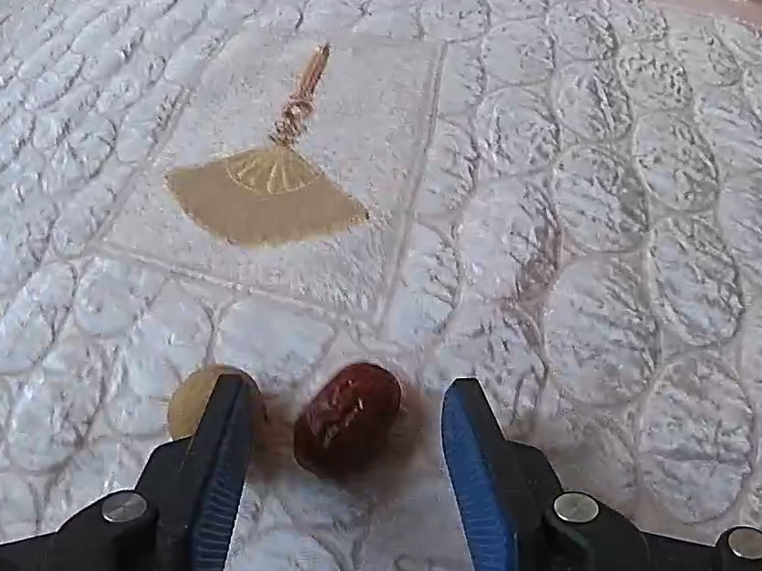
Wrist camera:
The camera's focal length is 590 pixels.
Panning which way, right or left, would be sensible if you want the small tan round fruit at (179,412) centred in the shot?
A. right
B. left
B.
Suppose the brown round fruit at (345,425) stays put and the small tan round fruit at (179,412) gets nudged away from it. Seen from the camera, does the small tan round fruit at (179,412) slide left or right?
A. left
B. right
A.
